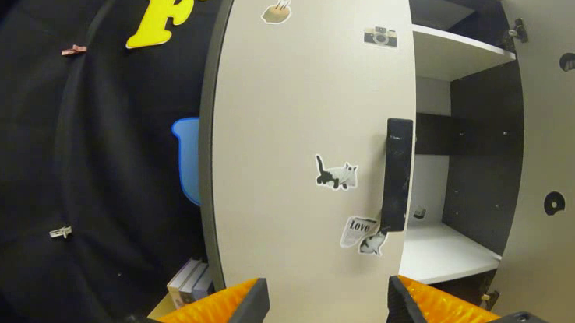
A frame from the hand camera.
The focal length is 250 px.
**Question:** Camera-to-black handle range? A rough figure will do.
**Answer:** Around 25 centimetres

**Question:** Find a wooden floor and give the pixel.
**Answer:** Not in the image

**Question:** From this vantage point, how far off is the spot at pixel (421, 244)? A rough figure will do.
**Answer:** Around 47 centimetres

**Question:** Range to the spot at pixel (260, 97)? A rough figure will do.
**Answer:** Around 29 centimetres

